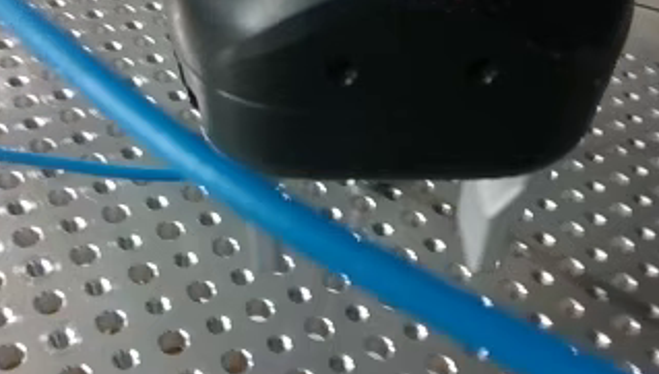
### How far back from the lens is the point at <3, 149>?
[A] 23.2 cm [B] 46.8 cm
A

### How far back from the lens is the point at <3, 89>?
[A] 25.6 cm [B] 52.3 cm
A

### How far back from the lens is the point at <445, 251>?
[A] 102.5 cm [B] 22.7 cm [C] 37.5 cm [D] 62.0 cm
B

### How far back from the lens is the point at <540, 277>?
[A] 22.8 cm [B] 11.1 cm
A

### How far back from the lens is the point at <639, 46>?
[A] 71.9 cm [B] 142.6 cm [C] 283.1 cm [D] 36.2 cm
D

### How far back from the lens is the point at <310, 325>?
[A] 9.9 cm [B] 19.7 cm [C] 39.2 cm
B

